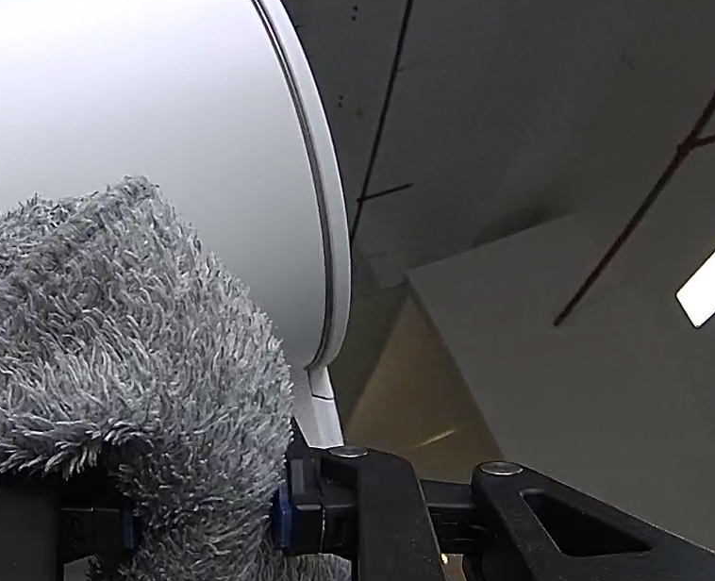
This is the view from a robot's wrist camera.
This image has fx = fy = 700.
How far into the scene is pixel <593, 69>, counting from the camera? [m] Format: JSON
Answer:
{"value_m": 3.86}
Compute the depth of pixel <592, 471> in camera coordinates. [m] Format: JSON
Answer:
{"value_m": 3.74}
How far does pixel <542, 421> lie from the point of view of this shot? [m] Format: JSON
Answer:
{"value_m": 3.87}
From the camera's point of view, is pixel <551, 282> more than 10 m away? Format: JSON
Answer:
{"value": false}
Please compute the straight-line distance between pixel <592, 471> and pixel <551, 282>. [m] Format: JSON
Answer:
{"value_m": 1.18}
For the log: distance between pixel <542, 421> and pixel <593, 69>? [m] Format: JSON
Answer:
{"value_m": 2.03}
